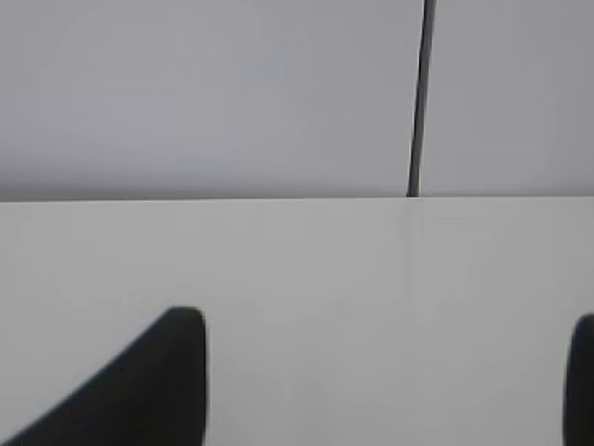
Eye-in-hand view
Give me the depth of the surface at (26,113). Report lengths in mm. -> 652
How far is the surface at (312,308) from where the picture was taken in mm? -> 533
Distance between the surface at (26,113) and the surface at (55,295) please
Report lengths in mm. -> 179
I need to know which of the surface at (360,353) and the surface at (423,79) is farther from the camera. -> surface at (423,79)
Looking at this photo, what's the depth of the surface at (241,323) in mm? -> 523
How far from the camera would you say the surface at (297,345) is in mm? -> 504
